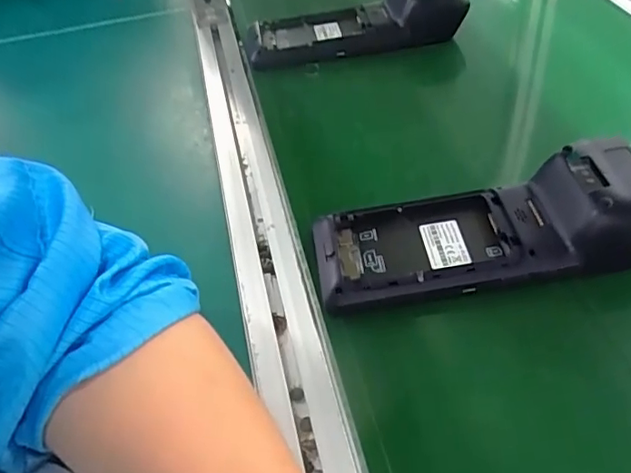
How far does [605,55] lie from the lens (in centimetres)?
70.7

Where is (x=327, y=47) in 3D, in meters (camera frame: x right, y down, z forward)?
(0.013, -0.192, 0.564)

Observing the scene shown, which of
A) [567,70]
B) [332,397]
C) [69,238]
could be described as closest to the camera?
[69,238]

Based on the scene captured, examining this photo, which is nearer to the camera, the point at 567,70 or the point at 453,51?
the point at 453,51

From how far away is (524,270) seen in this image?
1.093 feet

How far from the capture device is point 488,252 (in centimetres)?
34.7

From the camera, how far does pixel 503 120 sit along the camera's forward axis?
83.2cm

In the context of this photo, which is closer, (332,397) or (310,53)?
(332,397)

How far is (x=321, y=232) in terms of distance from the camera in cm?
38.4

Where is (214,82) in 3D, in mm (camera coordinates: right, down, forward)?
(-96, -150, 550)

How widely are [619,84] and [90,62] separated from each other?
68.3cm

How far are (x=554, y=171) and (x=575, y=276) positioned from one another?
0.068m

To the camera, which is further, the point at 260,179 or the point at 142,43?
the point at 142,43

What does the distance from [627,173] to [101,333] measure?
0.989 feet

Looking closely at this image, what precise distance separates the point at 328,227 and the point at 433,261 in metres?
0.075

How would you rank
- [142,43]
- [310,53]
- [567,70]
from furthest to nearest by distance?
1. [567,70]
2. [142,43]
3. [310,53]

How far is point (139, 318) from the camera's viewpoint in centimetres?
27.1

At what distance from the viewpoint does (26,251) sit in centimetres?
26.2

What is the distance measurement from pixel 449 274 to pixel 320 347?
0.089 meters

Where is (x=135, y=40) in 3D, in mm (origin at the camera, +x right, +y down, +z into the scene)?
(-200, -220, 643)

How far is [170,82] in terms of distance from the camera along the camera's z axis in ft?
1.862

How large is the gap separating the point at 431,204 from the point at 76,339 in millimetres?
232

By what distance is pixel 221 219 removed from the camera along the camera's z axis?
0.449 metres
